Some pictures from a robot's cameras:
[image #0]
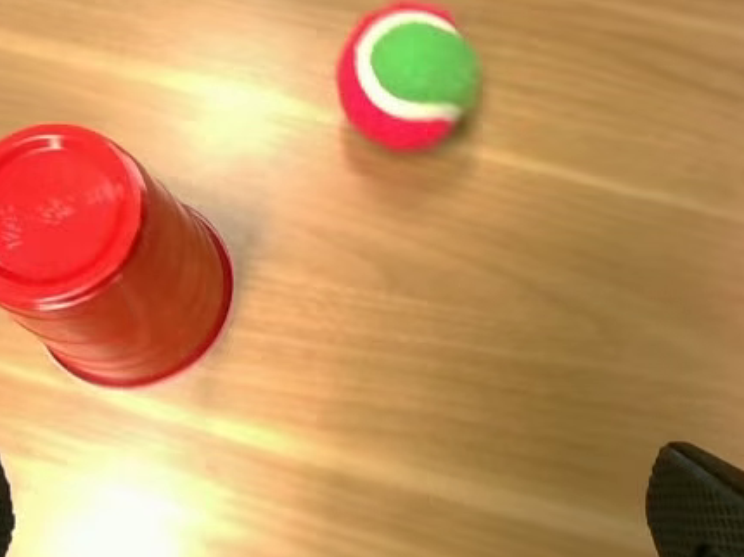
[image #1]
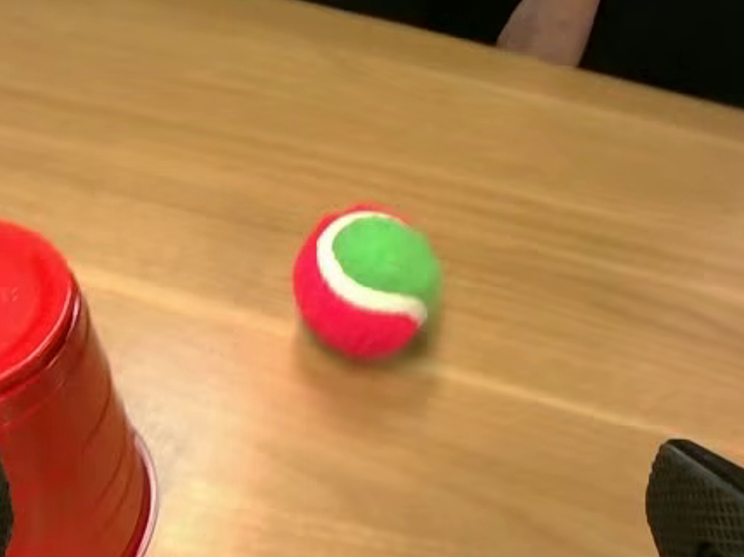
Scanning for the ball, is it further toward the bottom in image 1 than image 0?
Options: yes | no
yes
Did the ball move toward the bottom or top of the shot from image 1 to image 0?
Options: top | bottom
top
